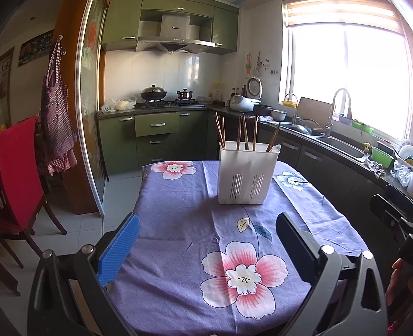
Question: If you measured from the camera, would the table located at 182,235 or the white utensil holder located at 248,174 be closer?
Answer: the table

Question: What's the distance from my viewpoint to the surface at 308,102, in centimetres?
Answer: 128 centimeters

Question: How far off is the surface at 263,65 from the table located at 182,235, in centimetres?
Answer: 206 centimeters

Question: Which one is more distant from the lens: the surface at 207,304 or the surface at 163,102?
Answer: the surface at 163,102

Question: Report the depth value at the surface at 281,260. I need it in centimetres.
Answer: 27 centimeters

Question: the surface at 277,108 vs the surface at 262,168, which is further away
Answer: the surface at 277,108

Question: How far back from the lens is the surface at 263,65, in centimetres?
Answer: 166 centimeters

